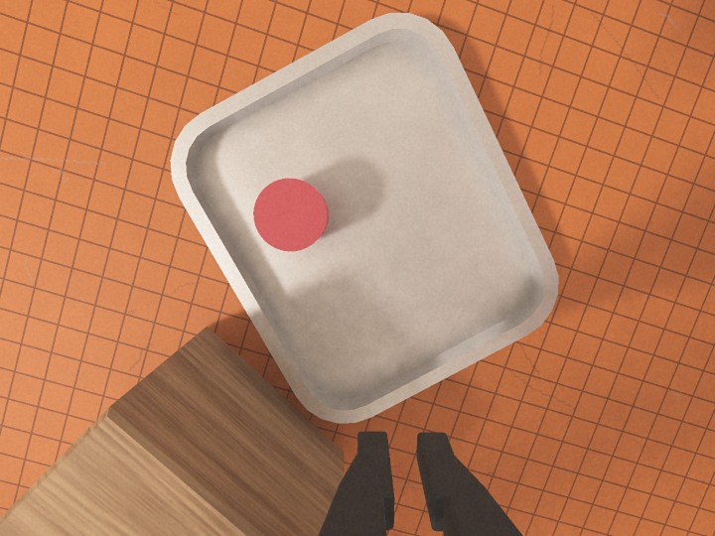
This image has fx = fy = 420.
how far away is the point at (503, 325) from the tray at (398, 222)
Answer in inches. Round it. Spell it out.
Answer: Two inches.
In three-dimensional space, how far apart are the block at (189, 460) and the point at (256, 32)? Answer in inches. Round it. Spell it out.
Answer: Five inches.
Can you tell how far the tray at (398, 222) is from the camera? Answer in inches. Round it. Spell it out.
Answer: Six inches.
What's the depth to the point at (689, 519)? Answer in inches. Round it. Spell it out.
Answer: Seven inches.
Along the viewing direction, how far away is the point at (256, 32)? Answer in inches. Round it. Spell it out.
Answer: Six inches.
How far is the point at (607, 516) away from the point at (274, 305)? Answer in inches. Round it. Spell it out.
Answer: Six inches.
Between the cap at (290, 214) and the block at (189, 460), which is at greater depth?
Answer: The cap.
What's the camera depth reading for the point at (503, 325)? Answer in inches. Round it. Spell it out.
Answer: Six inches.
